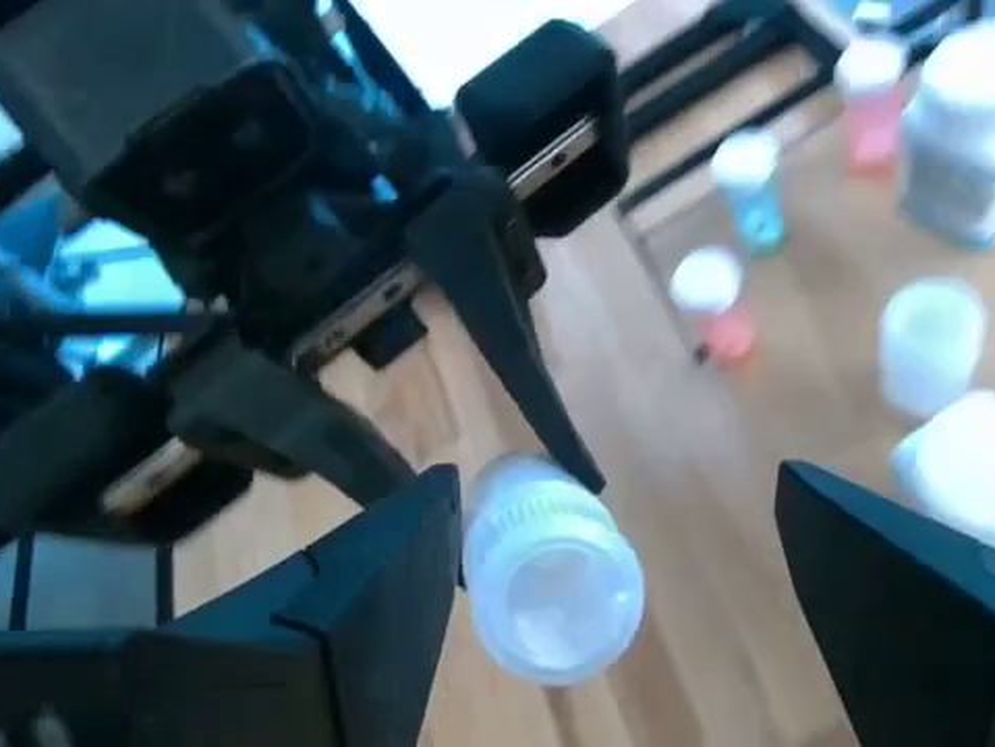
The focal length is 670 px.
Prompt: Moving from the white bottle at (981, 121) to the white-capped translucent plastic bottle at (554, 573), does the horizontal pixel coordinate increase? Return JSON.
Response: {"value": "no"}

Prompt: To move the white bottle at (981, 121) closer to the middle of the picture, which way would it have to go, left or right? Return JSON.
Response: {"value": "left"}

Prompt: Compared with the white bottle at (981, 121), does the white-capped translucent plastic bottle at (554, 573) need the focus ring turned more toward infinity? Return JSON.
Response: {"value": "no"}

